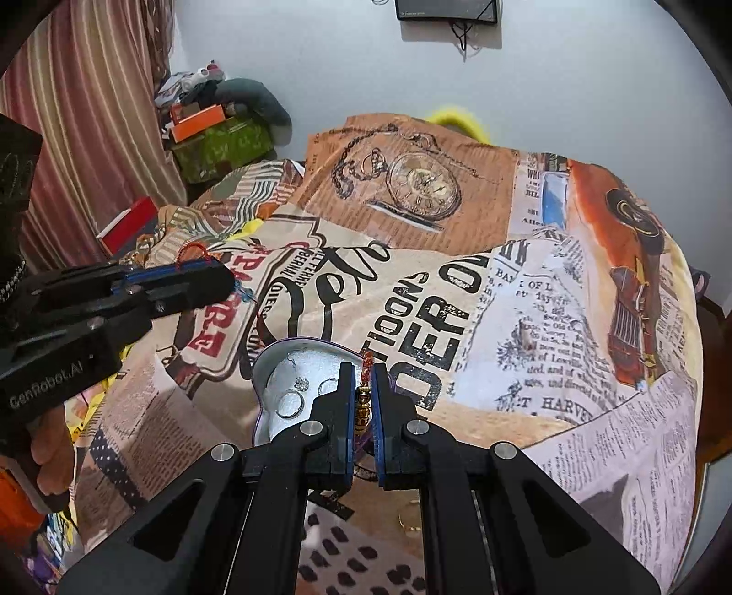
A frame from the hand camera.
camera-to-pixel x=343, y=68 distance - 99.5 cm.
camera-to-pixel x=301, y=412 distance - 17.7 cm.
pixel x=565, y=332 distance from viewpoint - 18.8 cm.
